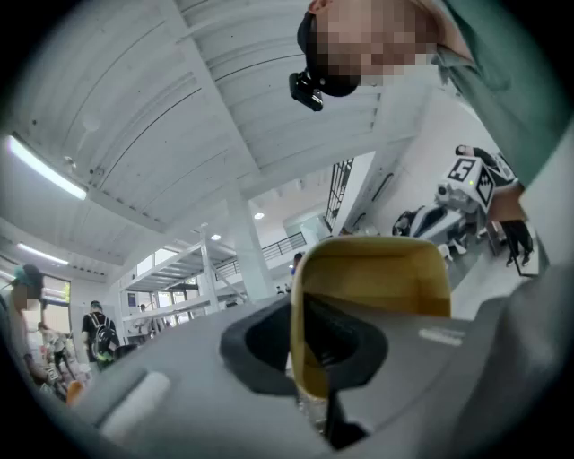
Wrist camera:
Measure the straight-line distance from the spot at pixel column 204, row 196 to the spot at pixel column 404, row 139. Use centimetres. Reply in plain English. The straight-line distance between the spot at pixel column 204, row 196 and the spot at pixel column 404, row 139 is 408.7 cm.
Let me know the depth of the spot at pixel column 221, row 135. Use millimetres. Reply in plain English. The spot at pixel column 221, row 135 lies at roughly 1204 mm from the camera.
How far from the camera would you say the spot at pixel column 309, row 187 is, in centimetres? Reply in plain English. In this image, the depth of the spot at pixel column 309, row 187 is roughly 696.9 cm.
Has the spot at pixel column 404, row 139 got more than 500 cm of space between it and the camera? No.
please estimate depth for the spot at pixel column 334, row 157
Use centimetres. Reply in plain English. The depth of the spot at pixel column 334, row 157 is 179.7 cm.
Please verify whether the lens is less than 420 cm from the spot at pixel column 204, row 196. Yes.
